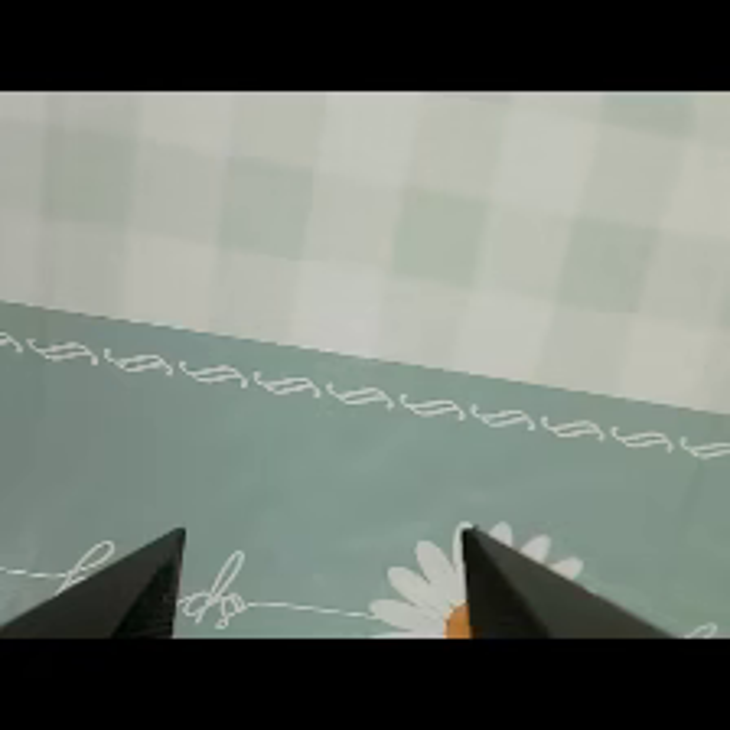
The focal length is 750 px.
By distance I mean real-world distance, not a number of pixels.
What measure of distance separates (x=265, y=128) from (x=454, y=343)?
0.134 metres

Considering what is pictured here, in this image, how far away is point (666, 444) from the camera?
38.4cm

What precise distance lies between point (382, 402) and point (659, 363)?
14.0cm

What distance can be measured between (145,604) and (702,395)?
1.057ft

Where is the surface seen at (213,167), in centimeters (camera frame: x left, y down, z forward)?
(4.7, -10.9, 34.2)

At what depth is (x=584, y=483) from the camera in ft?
1.266

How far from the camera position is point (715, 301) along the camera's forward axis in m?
0.369

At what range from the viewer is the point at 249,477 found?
0.376 m

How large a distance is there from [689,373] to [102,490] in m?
0.300

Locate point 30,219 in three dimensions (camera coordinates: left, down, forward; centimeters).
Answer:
(13.1, -8.6, 34.3)

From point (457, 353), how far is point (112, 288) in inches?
6.66

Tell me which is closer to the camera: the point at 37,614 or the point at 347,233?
the point at 37,614

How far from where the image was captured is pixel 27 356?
1.174ft

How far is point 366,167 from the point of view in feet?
1.133

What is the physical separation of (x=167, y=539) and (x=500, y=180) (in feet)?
0.813

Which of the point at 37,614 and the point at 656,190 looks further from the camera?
the point at 656,190

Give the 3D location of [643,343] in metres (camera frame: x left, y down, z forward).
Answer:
(-0.162, -0.031, 0.371)

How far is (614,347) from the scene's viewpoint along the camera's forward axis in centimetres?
37.1

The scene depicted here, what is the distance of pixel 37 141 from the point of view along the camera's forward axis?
1.100 feet

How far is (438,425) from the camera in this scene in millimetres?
374
